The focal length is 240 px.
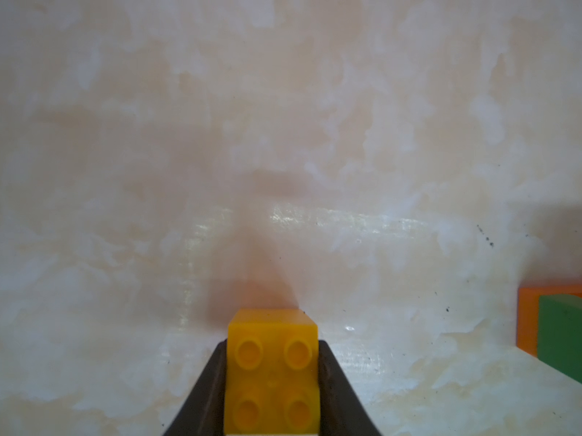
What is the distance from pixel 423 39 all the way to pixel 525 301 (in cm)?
13.9

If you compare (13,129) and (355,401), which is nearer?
(355,401)

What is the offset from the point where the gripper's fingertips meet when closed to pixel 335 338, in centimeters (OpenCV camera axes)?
(3.1, 0.9, 3.4)

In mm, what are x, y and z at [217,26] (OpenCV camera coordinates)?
(-35, -84, 110)

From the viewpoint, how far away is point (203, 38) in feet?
0.358

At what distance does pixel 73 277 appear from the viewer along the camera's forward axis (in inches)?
4.22

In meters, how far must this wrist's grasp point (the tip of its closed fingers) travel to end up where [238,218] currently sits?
0.056

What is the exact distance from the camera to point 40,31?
0.098 meters

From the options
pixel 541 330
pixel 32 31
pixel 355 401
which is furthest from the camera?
pixel 541 330

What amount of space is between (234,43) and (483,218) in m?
0.152

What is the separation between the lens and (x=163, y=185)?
11.1cm

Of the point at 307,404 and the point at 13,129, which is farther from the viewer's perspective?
the point at 13,129

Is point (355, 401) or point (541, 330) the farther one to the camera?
point (541, 330)

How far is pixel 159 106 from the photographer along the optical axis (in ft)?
0.355

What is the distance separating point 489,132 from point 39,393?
0.255m

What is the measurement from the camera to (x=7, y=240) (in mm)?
101

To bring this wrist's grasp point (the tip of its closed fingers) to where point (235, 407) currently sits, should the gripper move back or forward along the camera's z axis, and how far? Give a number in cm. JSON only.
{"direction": "back", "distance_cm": 2.0}

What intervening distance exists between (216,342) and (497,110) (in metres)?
0.182

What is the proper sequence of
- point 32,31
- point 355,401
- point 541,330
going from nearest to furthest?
point 355,401 → point 32,31 → point 541,330

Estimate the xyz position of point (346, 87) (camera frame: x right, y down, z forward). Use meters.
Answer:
(0.026, -0.060, 0.121)

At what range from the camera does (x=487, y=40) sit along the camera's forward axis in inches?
5.17

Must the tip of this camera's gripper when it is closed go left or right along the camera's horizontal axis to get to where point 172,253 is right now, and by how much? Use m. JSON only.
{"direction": "left", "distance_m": 0.049}

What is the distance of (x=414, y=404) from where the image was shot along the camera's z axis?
0.457 ft

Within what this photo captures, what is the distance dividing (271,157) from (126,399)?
13.2 centimetres

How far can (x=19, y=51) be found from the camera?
0.097m

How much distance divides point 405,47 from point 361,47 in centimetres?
2.2

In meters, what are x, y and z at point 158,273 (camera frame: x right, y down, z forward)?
(-0.064, 0.025, 0.113)
